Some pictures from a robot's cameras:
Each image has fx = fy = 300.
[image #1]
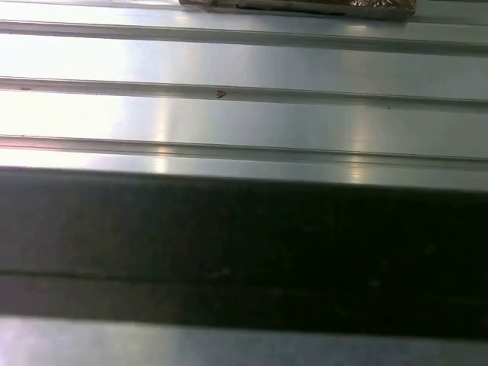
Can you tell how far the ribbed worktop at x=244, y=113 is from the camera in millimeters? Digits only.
202
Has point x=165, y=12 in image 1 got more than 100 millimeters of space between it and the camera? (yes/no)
Yes.
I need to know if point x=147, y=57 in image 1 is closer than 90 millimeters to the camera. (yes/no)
No.
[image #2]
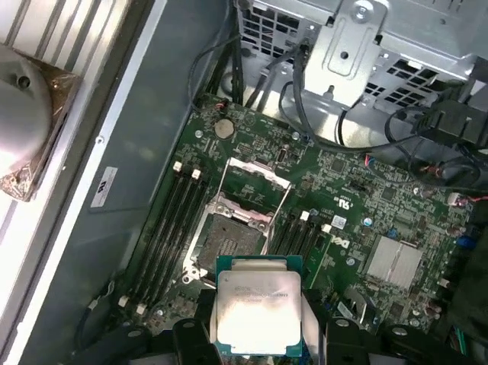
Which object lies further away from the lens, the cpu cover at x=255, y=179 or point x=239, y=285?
cpu cover at x=255, y=179
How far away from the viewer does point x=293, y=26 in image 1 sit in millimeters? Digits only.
205
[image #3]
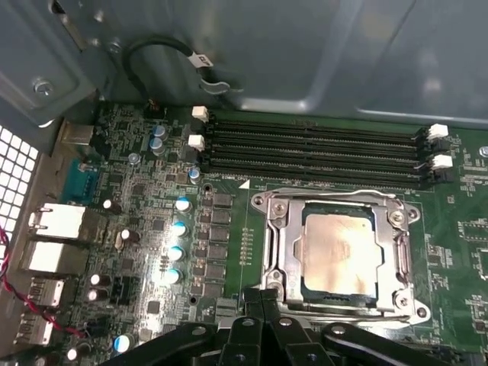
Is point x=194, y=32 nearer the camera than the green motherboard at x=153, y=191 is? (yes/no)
Yes.
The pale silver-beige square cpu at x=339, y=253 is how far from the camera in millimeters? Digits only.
169
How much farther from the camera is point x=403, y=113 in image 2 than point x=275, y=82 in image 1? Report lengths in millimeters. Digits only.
121
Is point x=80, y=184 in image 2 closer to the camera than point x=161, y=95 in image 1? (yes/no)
Yes.
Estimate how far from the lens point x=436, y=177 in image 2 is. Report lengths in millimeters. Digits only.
302
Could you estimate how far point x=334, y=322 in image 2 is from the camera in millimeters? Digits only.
111
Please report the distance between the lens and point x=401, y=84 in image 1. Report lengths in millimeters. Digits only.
202
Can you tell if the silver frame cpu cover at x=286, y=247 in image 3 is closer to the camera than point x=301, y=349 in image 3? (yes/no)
No.
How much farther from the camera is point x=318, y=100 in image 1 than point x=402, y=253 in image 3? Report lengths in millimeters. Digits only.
34
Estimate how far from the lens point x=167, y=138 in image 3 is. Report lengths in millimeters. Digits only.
199
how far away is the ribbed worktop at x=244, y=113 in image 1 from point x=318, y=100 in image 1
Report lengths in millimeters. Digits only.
51
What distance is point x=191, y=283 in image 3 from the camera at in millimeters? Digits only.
170
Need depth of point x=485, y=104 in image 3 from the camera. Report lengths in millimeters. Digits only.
180
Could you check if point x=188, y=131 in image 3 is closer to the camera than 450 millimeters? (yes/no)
Yes.
